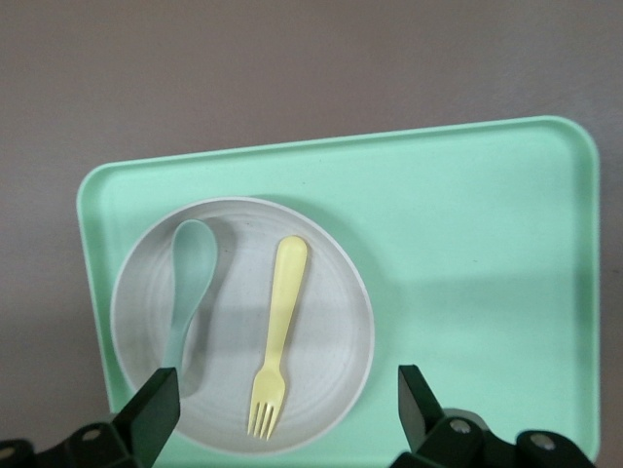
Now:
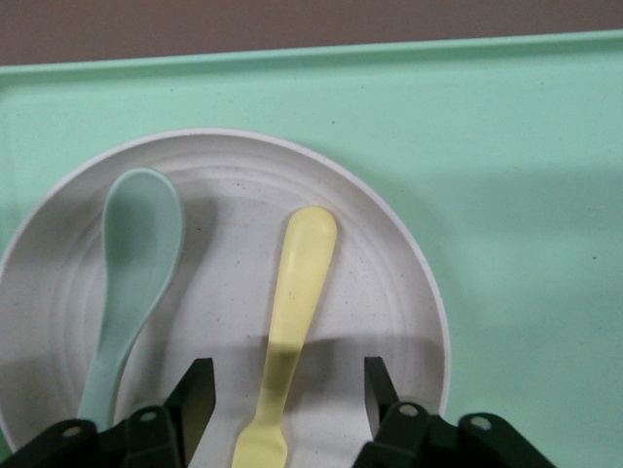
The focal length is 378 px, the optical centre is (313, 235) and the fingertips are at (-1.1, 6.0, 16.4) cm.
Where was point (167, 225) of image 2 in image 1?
[208, 251]
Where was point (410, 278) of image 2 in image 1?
[351, 278]
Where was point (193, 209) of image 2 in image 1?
[222, 239]
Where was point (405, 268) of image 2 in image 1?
[348, 272]
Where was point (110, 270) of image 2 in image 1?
[176, 277]
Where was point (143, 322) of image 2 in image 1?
[196, 307]
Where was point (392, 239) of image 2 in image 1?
[337, 255]
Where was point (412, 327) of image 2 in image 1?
[355, 306]
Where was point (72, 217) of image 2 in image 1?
[154, 248]
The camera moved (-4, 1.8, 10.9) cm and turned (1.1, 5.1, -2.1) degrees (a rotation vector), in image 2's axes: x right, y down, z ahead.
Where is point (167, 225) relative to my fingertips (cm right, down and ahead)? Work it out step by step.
Same point in image 1: (208, 251)
Lens distortion: small
With the camera's turn undone = (208, 251) rotated by (-1.1, -5.1, 2.1) degrees = (170, 254)
Disparity in y = 254 - 225 = 29 px
Pixels from centre = 254 - 235 = 19 px
Depth = (focal length * move down - pixels from centre * move ahead) / disparity = (378 * 1.8 - 19 * 10.9) / 29 = (680.4 - 207.1) / 29 = 473.3 / 29 = 16.3 cm
Right of the camera = (x - centre x) * depth / focal length = (167 - 313) * 16.3 / 378 = -6.3 cm
Down from the camera = (y - centre y) * depth / focal length = (225 - 235) * 16.3 / 378 = -0.4 cm
Offset = (right, down, depth) - fingertips = (-6.3, -0.4, 16.3) - (-1.1, 6.0, 16.4) = (-5.2, -6.4, -0.1) cm
Between the fingers? no
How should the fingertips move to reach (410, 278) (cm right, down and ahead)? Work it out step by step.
Same point in image 1: (351, 278)
Lens distortion: small
With the camera's turn undone = (351, 278) rotated by (-1.1, -5.1, 2.1) degrees = (316, 286)
Disparity in x = 316 - 410 = -94 px
Pixels from centre = 316 - 313 = 3 px
Depth = (focal length * move right - pixels from centre * move ahead) / disparity = (378 * (-4) - 3 * 10.9) / (-94) = (-1512 - 32.7) / (-94) = -1544.7 / (-94) = 16.4 cm
Right of the camera = (x - centre x) * depth / focal length = (410 - 313) * 16.4 / 378 = 4.2 cm
Down from the camera = (y - centre y) * depth / focal length = (278 - 235) * 16.4 / 378 = 1.9 cm
Offset = (right, down, depth) - fingertips = (4.2, 1.9, 16.4) - (-1.1, 6.0, 16.4) = (5.3, -4.1, 0.0) cm
Between the fingers? no
